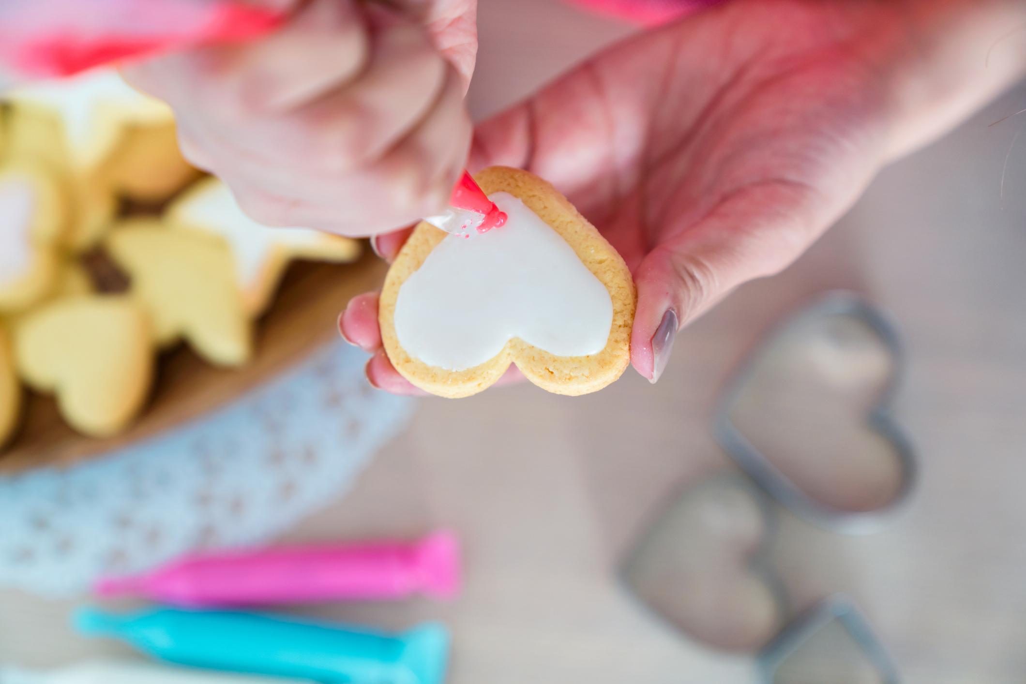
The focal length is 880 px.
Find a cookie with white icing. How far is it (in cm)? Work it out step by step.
Position in the image: (510, 298)
Edges: (379, 315), (633, 284)
Span in pixels = √((633 − 379)² + (315 − 284)²) = 256 px
True span ≈ 5.9 cm
Distance = focal length × true span / span in pixels = 880 × 5.9 / 256 = 20.3 cm
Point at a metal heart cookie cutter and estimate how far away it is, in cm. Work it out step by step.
Position in the image: (784, 404)
Edges: (821, 297), (827, 529)
Span in pixels = √((827 − 821)² + (529 − 297)²) = 232 px
True span ≈ 7.6 cm
Distance = focal length × true span / span in pixels = 880 × 7.6 / 232 = 28.8 cm
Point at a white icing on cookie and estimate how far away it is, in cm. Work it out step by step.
Position in the image: (503, 295)
Edges: (396, 310), (601, 283)
Span in pixels = √((601 − 396)² + (310 − 283)²) = 207 px
True span ≈ 4.8 cm
Distance = focal length × true span / span in pixels = 880 × 4.8 / 207 = 20.4 cm
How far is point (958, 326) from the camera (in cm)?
29.6
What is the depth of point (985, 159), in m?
0.304
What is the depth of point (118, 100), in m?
0.261
